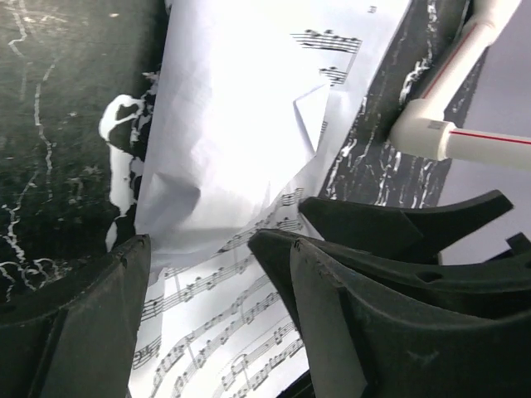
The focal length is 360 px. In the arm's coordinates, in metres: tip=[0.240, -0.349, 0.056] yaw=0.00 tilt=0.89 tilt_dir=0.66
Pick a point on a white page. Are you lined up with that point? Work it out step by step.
White page: at (224, 351)
Where the gripper would land if lowered straight down: (163, 217)
Error right in the picture ≈ 0.043 m
Error up in the picture ≈ -0.115 m
Picture right, in the arm's axes = (cos(yaw), sin(yaw)) = (cos(0.00), sin(0.00)) = (1.000, 0.000)
Picture up, in the arm's axes = (-sin(yaw), cos(yaw)) = (0.000, 1.000)
Move = error right × picture right + error up × picture up = 0.043 × (1.000, 0.000) + (-0.115) × (0.000, 1.000) = (0.043, -0.115) m
Target = tip + move = (0.240, -0.349) + (0.043, -0.115) = (0.283, -0.464) m
Length of the move = √(0.043² + (-0.115)²) = 0.123 m
Lined up (within 0.02 m)? 0.123 ≥ 0.02, so no
